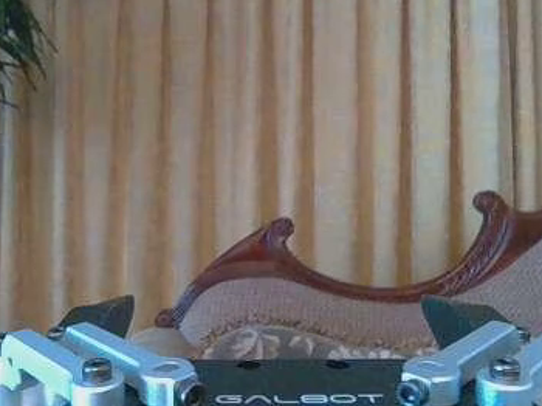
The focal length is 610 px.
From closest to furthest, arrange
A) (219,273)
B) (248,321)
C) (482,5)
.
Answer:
(248,321)
(219,273)
(482,5)

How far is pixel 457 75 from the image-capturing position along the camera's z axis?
2.12 metres

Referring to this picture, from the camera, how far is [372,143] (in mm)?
2168

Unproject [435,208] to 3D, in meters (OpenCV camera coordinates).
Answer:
(0.572, 0.016, 2.145)

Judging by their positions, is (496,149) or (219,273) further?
(496,149)

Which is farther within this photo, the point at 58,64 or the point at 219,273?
the point at 58,64

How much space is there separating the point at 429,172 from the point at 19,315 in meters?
1.58

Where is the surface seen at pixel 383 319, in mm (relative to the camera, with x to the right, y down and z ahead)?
(287, 298, 1597)

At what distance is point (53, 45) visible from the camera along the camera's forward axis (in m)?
2.20

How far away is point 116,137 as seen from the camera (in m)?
2.22

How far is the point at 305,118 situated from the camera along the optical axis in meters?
2.17

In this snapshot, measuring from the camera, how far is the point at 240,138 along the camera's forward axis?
2191 millimetres

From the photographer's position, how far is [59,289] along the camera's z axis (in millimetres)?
2226

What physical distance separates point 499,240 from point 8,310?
66.96 inches

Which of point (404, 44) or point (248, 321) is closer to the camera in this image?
point (248, 321)

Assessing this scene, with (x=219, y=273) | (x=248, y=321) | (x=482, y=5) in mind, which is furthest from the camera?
(x=482, y=5)

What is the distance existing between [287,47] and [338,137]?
0.37 meters

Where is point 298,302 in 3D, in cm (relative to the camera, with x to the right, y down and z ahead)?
(6.9, 25.8, 161.0)

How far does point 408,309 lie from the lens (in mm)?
1632

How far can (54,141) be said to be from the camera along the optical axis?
2.22 meters

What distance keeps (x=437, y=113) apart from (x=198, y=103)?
0.85 metres

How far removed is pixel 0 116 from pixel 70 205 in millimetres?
425

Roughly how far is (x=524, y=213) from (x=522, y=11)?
0.86 meters
